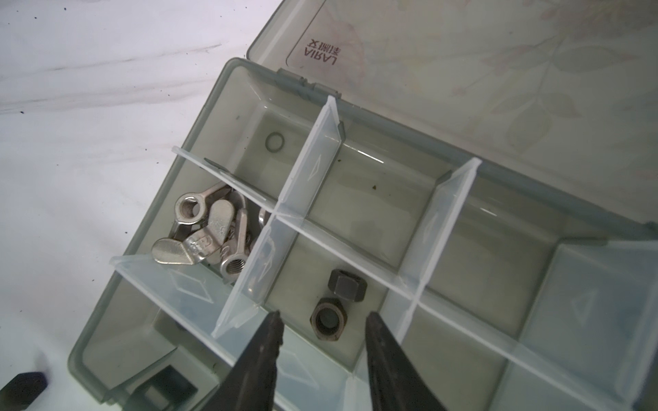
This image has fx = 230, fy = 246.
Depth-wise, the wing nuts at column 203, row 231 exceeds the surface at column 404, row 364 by 80 millimeters.
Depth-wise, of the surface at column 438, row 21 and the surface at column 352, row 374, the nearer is the surface at column 352, row 374.
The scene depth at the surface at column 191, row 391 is 144 millimeters.
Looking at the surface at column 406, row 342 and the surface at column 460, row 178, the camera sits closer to the surface at column 460, row 178.
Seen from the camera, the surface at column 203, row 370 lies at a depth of 161 millimeters.
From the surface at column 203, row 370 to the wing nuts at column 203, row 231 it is 95 millimeters.
